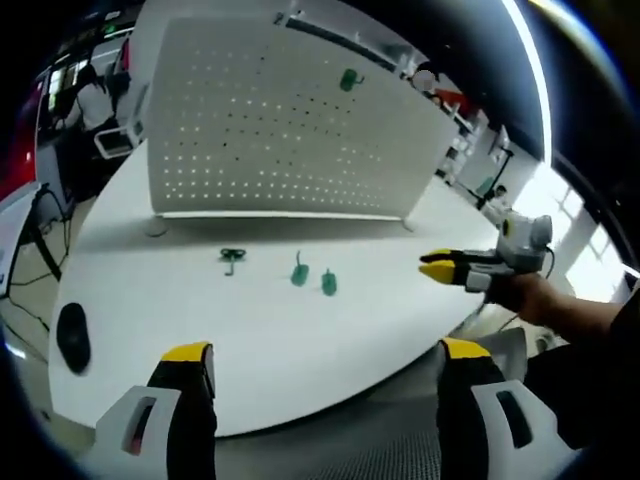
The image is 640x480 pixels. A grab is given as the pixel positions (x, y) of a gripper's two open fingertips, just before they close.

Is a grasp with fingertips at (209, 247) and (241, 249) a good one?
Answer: No

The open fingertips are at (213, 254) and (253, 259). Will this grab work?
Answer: Yes

